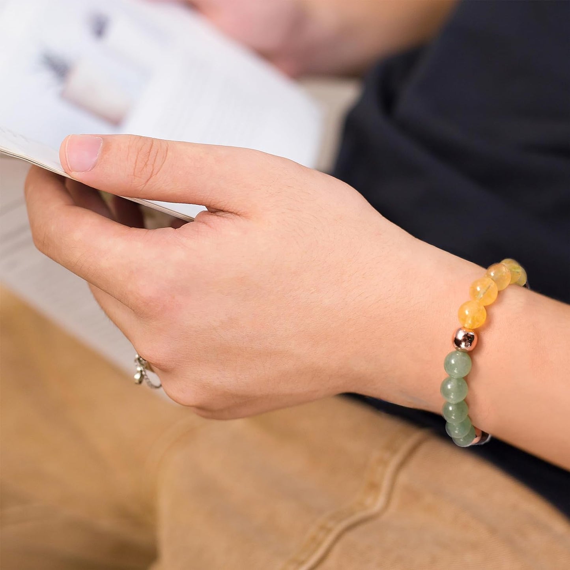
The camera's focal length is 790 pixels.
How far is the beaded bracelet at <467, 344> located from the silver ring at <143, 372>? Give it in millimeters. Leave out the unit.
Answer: 115
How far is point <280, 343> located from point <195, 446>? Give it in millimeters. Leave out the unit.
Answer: 127
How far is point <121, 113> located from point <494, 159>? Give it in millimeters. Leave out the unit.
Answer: 163
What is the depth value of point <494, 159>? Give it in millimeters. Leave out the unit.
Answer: 345
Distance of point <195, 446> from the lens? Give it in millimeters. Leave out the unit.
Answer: 375
